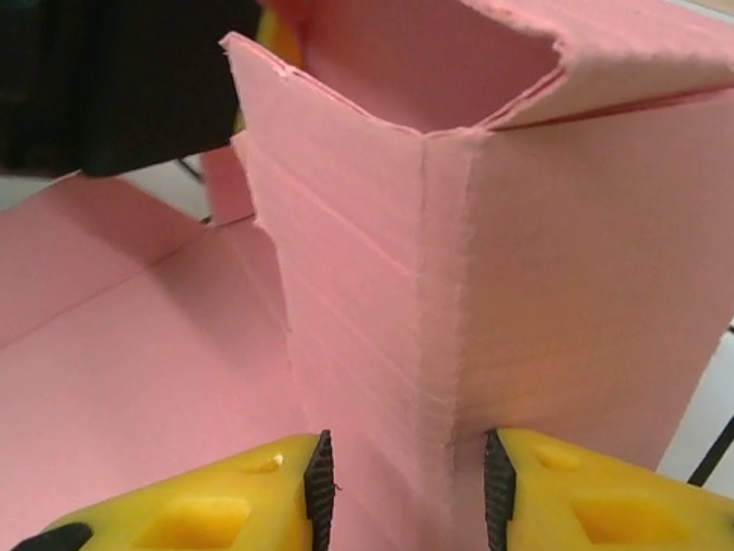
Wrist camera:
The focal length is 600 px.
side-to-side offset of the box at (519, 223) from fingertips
1.3 centimetres right.
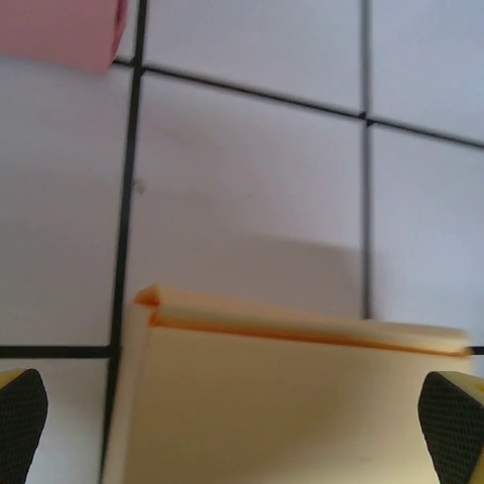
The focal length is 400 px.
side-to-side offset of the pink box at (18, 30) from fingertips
6.3 centimetres left.
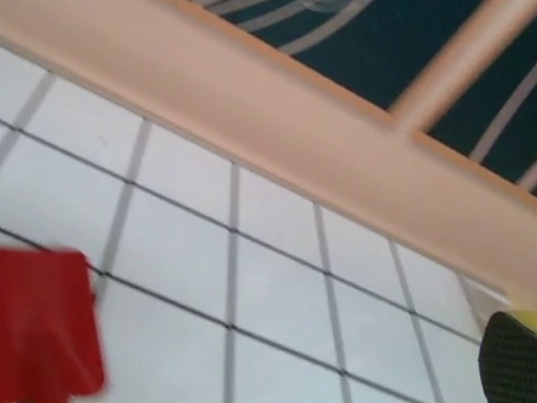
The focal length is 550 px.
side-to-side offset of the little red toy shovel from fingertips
9.4 centimetres left.
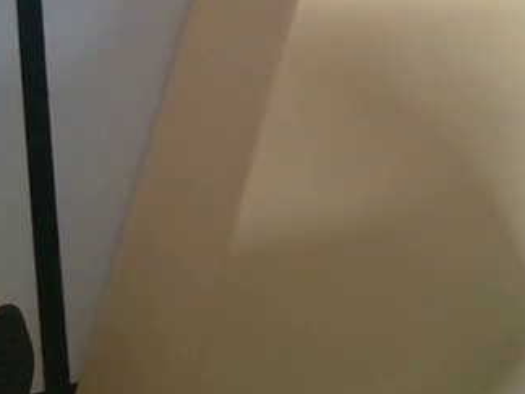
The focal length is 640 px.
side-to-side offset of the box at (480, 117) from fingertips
2.6 centimetres right.
